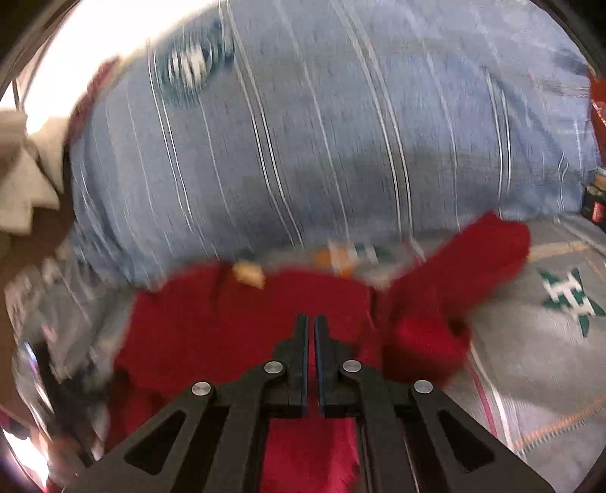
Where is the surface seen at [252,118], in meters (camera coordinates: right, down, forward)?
(-0.072, -0.180, 0.254)

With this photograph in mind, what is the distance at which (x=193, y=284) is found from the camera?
12.02 inches

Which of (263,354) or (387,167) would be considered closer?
(263,354)

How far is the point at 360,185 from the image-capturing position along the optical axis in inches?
10.38

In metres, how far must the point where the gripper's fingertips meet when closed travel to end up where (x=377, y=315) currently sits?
0.080

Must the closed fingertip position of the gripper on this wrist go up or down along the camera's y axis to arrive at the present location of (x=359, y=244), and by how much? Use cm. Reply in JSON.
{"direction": "up", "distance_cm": 5.5}

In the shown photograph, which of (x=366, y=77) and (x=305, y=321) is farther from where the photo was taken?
(x=366, y=77)

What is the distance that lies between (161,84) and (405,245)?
0.442 m

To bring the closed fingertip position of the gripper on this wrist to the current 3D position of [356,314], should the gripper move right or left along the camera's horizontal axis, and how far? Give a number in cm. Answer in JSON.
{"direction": "right", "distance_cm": 4.0}

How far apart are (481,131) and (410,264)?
193 millimetres

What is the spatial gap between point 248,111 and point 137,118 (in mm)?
228

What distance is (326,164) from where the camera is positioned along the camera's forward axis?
0.261 m

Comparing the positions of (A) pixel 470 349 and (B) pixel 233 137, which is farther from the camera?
(B) pixel 233 137

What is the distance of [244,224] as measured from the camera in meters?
0.320

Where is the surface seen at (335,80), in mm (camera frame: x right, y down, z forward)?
(32, -212, 216)

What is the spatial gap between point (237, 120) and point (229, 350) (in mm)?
278

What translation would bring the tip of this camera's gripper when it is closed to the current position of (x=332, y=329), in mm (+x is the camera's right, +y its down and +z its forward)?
(20, 24, 64)

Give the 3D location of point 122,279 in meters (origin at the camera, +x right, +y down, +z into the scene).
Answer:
(-0.425, 0.048, 0.407)

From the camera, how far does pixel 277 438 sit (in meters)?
0.128

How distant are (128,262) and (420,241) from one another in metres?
0.560

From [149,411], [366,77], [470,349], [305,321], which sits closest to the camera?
[305,321]

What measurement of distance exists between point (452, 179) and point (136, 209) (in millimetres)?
497

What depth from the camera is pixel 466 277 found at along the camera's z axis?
6.92 inches

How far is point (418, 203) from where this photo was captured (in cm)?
25.4

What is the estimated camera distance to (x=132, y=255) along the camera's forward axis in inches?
15.27

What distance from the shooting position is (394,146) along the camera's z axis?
23.4 centimetres

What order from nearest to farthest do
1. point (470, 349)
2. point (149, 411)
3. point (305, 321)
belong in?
point (305, 321)
point (470, 349)
point (149, 411)
